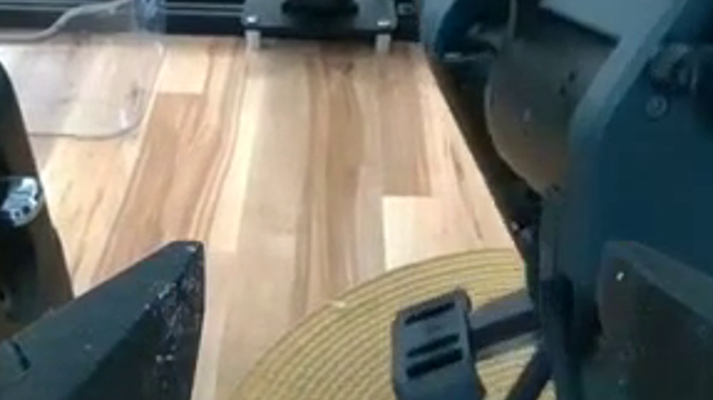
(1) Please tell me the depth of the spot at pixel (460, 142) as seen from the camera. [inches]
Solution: 22.7 inches.
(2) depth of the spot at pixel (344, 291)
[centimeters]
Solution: 45.9 centimeters.
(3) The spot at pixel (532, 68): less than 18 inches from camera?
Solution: Yes.
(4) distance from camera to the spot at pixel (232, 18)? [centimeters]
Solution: 67.6 centimeters.
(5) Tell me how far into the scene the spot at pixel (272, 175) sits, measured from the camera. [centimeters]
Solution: 53.9 centimeters.
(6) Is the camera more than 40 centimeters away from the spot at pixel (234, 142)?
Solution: Yes.
